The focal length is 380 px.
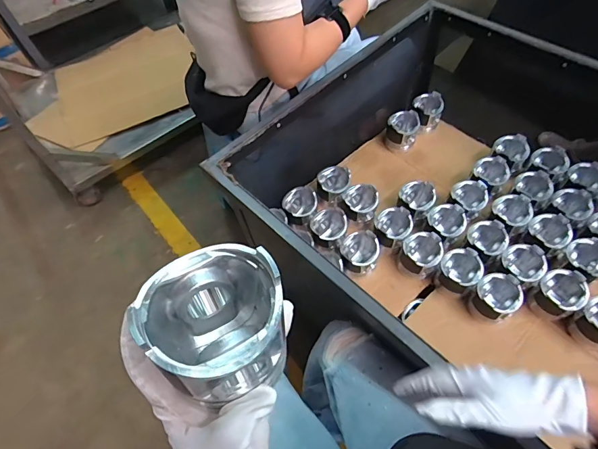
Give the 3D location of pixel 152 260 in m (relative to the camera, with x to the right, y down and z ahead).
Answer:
(-0.525, 0.130, 1.362)

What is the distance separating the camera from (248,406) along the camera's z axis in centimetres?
22.7

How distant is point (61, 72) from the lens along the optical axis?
1.60 m

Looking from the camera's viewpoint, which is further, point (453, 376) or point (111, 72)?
point (111, 72)

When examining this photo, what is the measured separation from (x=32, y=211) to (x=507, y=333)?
1686 mm

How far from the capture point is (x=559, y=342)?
75.6 centimetres

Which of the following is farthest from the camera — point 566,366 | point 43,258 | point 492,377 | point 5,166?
point 5,166

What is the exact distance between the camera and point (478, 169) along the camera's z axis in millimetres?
919

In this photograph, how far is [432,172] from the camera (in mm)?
1050

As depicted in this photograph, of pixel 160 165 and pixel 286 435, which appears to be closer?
pixel 286 435

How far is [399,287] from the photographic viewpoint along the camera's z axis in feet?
2.79

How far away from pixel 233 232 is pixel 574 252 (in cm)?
99.4

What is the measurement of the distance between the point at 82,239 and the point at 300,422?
1.23 meters

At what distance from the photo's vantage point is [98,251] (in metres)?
1.45

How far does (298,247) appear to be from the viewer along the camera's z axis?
23.95 inches

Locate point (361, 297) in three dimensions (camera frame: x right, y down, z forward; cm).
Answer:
(9.3, 10.7, 55.8)

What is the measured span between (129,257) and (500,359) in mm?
1227

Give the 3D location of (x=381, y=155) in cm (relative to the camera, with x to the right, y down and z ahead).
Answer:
(22.5, -18.7, 103.5)

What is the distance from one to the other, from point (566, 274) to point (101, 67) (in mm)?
1817

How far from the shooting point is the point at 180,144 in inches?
60.00

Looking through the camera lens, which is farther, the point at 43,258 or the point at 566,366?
the point at 43,258

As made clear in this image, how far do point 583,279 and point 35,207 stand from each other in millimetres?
1796

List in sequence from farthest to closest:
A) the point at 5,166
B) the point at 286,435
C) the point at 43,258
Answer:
the point at 5,166 > the point at 43,258 > the point at 286,435
